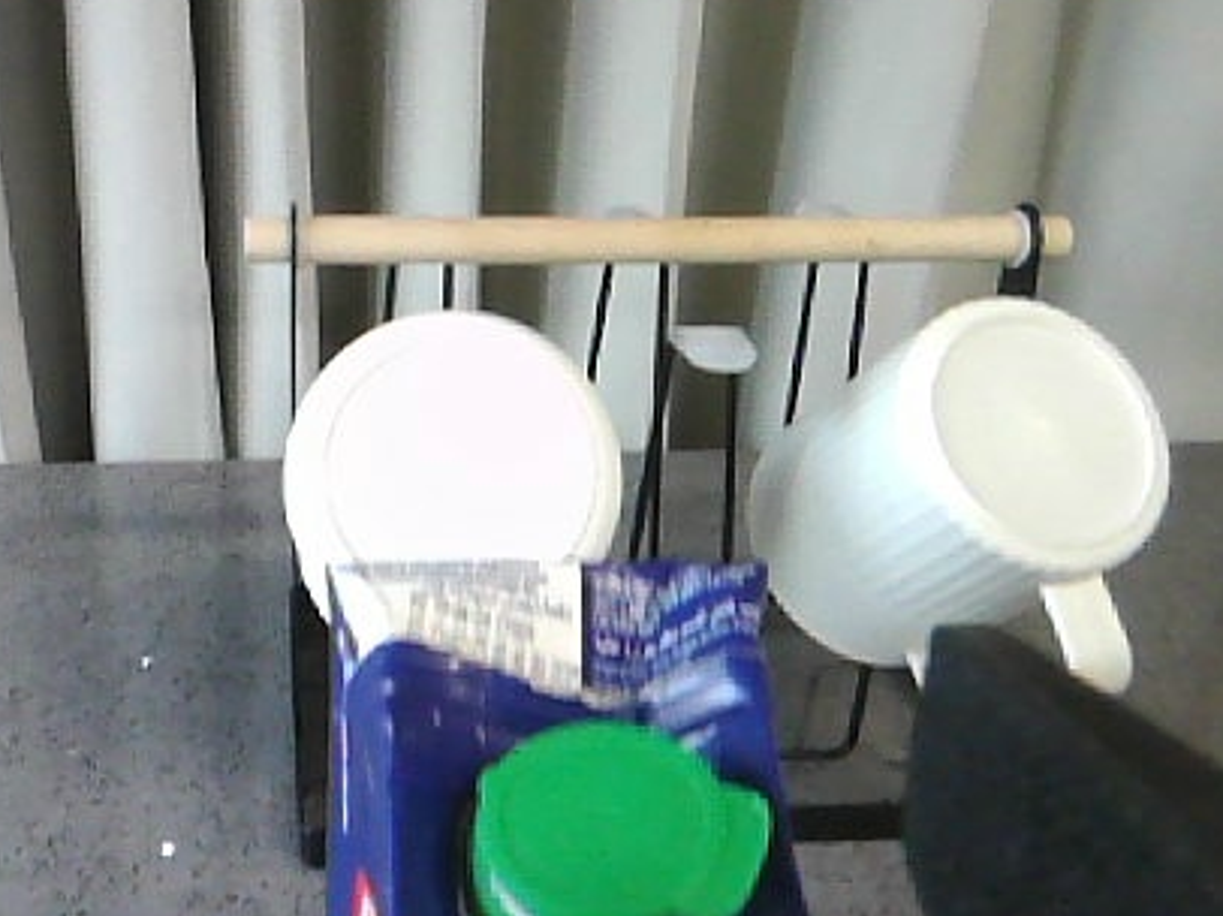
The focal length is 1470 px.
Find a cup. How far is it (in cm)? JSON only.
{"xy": [986, 474], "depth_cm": 37.3}
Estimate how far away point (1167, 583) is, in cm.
59.5
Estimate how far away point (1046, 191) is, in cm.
67.1
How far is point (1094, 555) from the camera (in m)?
0.37
